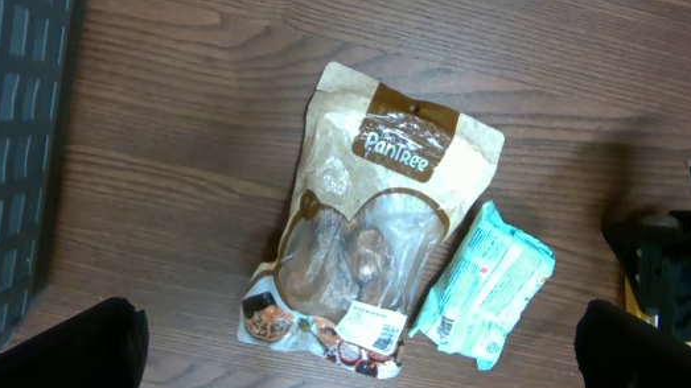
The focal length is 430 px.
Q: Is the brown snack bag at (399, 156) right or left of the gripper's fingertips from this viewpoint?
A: right
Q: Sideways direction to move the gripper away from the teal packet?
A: left
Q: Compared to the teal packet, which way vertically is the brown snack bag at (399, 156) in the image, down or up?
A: up
